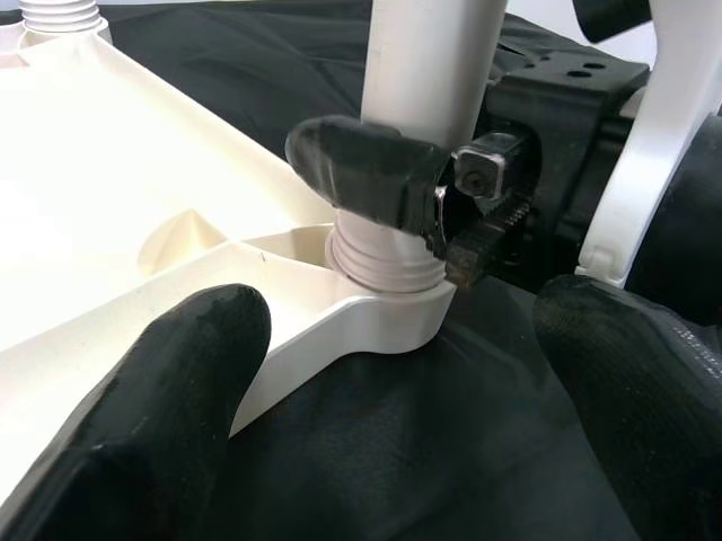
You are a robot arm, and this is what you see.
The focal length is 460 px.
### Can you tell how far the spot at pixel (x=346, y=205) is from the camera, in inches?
4.9 inches.

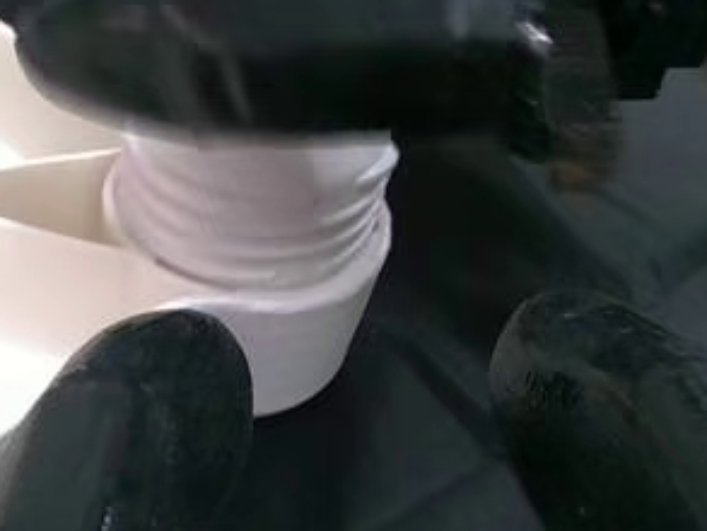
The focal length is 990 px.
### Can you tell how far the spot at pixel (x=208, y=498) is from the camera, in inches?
3.3 inches.

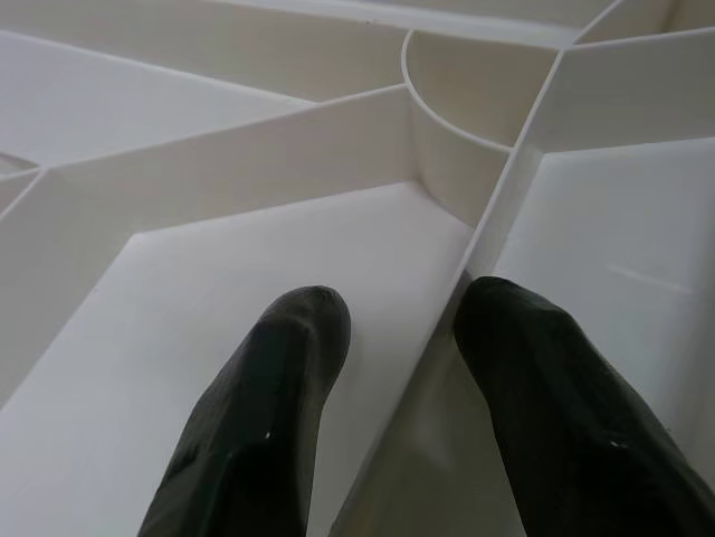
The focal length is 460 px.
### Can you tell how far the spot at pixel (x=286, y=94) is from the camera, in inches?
6.8 inches.

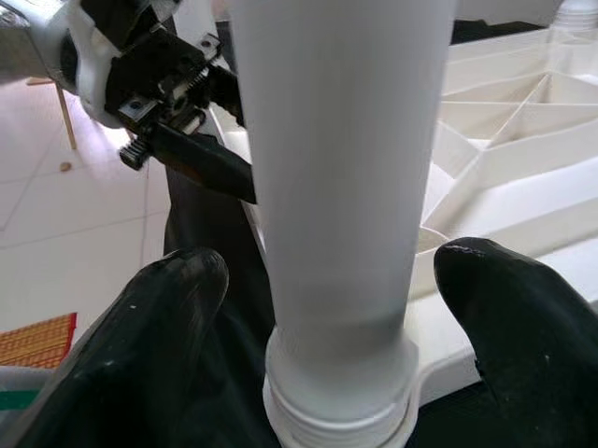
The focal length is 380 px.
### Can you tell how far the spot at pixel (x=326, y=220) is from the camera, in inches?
3.0 inches.

